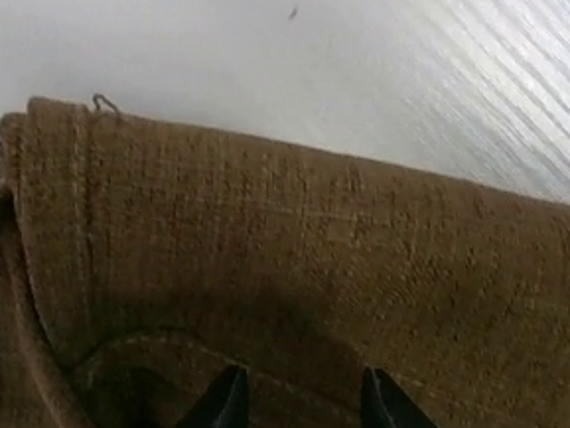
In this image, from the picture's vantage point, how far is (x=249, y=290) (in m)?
0.159

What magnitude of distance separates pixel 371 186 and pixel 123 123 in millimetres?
52

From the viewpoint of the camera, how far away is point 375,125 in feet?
0.600

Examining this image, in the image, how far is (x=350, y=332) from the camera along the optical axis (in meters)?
0.161

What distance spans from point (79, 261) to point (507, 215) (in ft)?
0.293

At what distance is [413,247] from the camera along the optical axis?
0.159 m

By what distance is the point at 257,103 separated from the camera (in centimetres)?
18.1

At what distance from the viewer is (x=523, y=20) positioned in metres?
0.186

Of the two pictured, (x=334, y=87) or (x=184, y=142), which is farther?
(x=334, y=87)

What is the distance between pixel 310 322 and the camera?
6.33 inches

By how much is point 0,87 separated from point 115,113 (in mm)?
32

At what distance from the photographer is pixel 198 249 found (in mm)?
157

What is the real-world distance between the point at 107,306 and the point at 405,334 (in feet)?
0.204

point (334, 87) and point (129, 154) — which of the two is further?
point (334, 87)

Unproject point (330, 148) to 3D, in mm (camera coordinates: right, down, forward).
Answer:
(11, -15, 182)

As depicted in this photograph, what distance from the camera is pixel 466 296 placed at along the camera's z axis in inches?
6.36

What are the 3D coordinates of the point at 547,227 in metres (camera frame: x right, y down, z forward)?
(0.057, 0.003, 0.165)

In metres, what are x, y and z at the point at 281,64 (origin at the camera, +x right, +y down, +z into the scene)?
(-0.001, -0.034, 0.181)

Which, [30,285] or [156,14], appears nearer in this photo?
[30,285]

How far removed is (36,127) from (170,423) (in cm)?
6.7

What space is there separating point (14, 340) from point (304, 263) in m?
0.062
